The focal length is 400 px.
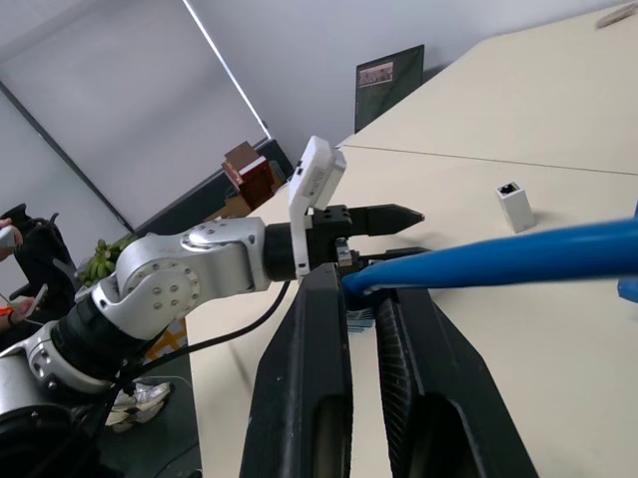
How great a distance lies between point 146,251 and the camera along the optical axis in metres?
0.295

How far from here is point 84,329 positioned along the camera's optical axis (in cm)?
29.7

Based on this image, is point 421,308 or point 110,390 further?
point 110,390

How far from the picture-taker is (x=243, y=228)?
32.9 centimetres

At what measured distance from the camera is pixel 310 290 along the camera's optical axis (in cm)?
7.8

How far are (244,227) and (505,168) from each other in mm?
304

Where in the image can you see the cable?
(517, 254)

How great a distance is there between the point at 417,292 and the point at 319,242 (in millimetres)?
243

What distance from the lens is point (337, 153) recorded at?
0.287m

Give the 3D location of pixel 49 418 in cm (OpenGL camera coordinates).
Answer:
(-19.6, -13.1, -28.1)

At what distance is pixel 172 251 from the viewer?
30.0 centimetres

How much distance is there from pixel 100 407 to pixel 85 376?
36 millimetres

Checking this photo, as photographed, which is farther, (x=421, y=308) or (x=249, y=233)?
(x=249, y=233)

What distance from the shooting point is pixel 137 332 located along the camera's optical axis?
0.301 m

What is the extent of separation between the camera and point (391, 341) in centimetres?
7.1

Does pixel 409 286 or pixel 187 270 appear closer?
pixel 409 286

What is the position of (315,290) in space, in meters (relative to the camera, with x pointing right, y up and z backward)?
(-0.001, -0.010, -0.078)
